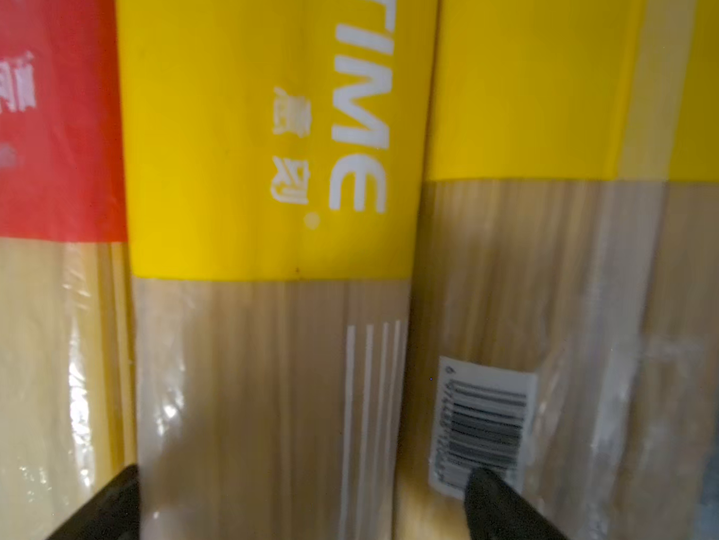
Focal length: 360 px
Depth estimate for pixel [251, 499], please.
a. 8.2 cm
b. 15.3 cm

a. 8.2 cm

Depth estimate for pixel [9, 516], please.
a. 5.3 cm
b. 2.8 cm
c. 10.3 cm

c. 10.3 cm

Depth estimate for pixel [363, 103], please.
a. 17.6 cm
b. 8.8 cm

b. 8.8 cm

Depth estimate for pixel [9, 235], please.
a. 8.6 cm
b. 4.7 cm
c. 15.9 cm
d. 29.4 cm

a. 8.6 cm

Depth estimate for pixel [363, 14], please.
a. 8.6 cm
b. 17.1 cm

a. 8.6 cm

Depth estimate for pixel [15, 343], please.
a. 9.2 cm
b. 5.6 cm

a. 9.2 cm

